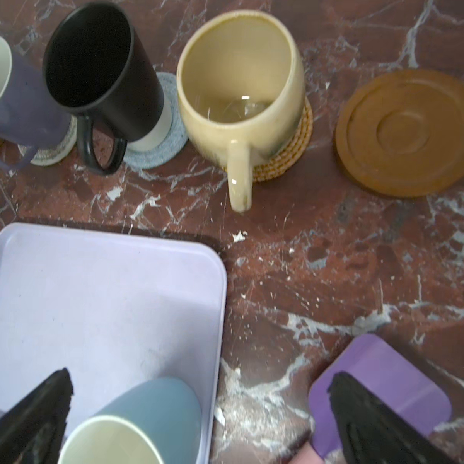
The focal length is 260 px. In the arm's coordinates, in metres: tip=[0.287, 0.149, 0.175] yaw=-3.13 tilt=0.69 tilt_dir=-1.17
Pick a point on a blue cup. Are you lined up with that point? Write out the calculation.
Blue cup: pixel (145, 429)
Going straight down, the gripper lands at: (247, 318)
Error right in the image ≈ -0.052 m
Error up in the image ≈ -0.049 m
Image right, in the arm's axes = (cos(yaw), sin(yaw)) = (cos(-3.13), sin(-3.13)) = (-1.000, -0.012)
Image up, in the arm's axes = (-sin(yaw), cos(yaw)) = (0.012, -1.000)
Move = error right × image right + error up × image up = -0.052 × (-1.000, -0.012) + (-0.049) × (0.012, -1.000) = (0.051, 0.050) m
Goal = tip + move = (0.287, 0.149) + (0.051, 0.050) = (0.338, 0.199) m
Distance to move = √(0.051² + 0.050²) = 0.071 m
Lined up (within 0.02 m)? 0.071 ≥ 0.02, so no
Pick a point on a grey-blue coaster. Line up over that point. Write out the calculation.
Grey-blue coaster: pixel (140, 160)
Going straight down, the gripper lands at: (247, 318)
Error right in the image ≈ -0.114 m
Error up in the image ≈ 0.163 m
Image right, in the arm's axes = (cos(yaw), sin(yaw)) = (cos(-3.13), sin(-3.13)) = (-1.000, -0.012)
Image up, in the arm's axes = (-sin(yaw), cos(yaw)) = (0.012, -1.000)
Move = error right × image right + error up × image up = -0.114 × (-1.000, -0.012) + 0.163 × (0.012, -1.000) = (0.116, -0.162) m
Goal = tip + move = (0.287, 0.149) + (0.116, -0.162) = (0.403, -0.013) m
Distance to move = √(0.116² + (-0.162)²) = 0.199 m
Lined up before moving (within 0.02 m)? 0.199 ≥ 0.02, so no
